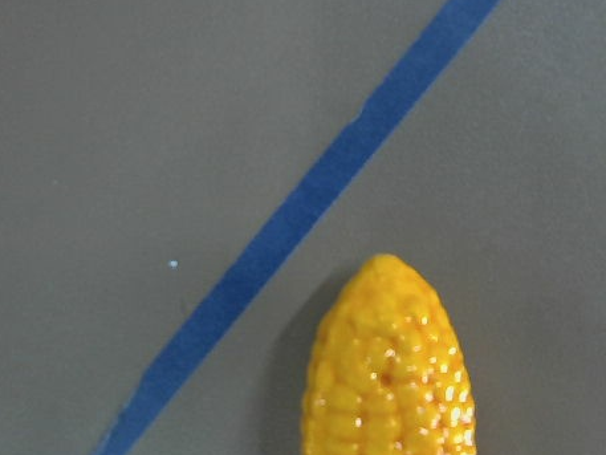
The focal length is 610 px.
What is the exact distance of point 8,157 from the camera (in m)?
0.16

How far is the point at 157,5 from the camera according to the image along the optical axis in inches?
5.95

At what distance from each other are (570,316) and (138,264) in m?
0.11

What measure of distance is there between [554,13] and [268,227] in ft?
0.29

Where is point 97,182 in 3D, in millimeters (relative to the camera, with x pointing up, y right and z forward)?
(12, -53, 160)

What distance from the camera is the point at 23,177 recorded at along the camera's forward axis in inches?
6.34

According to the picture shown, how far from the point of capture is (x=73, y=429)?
17.1 centimetres

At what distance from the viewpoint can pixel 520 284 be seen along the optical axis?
15.5 centimetres

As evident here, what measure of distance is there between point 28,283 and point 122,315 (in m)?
0.03

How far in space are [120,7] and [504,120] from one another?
0.327ft

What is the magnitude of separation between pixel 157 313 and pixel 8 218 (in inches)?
1.81

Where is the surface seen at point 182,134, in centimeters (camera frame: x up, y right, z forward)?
(2.4, -3.1, 15.6)

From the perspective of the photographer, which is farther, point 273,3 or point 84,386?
point 84,386

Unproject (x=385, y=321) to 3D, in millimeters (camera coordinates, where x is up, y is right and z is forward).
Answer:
(-21, 19, 141)

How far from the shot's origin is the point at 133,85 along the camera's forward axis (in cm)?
15.5

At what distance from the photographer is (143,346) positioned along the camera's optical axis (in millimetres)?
166

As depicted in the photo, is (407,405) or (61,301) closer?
(407,405)

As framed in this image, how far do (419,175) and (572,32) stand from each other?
1.99 inches

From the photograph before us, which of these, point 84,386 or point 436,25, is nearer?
point 436,25

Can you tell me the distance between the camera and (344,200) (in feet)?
0.51

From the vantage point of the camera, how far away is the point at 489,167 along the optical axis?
151mm
